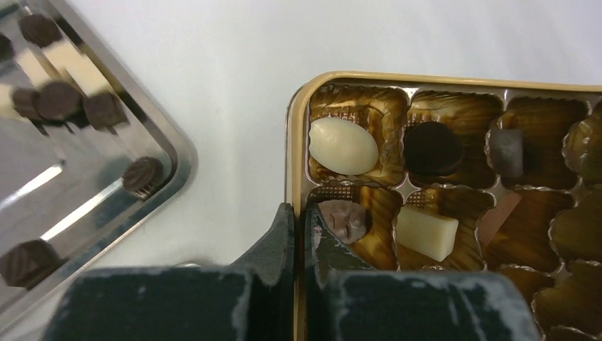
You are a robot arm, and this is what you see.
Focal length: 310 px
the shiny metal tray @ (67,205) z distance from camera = 250 millimetres
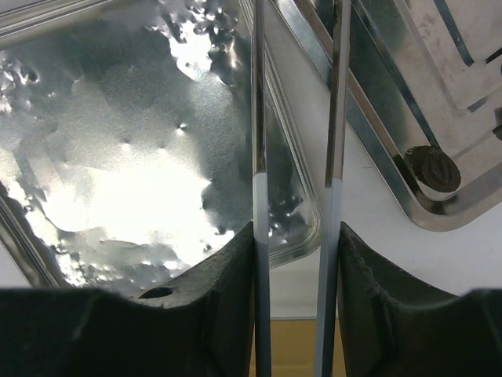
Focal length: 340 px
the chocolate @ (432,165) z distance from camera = 215 millimetres
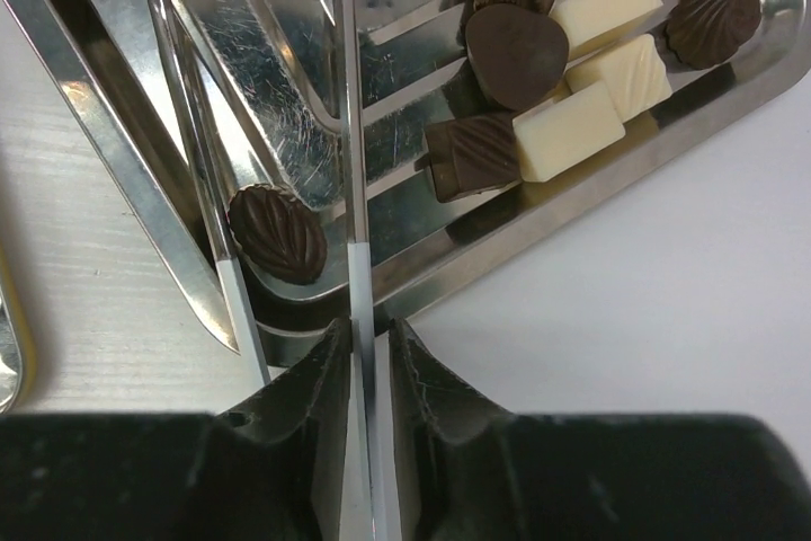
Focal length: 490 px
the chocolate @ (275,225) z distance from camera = 149 millimetres
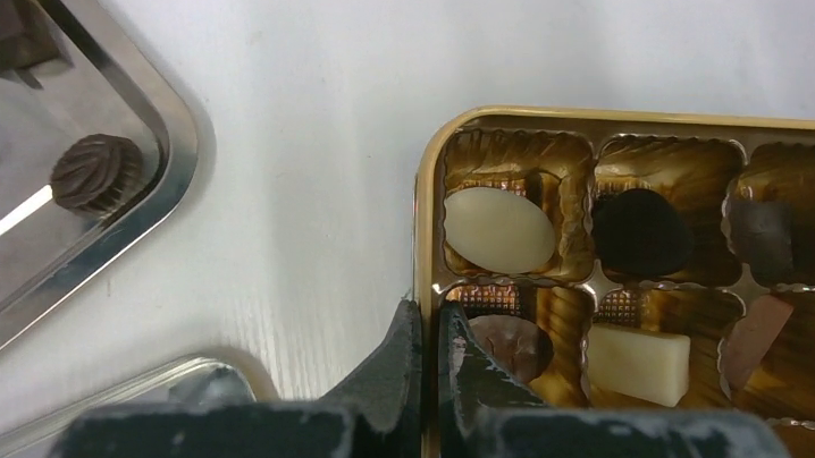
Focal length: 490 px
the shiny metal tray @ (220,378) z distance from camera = 195 millimetres
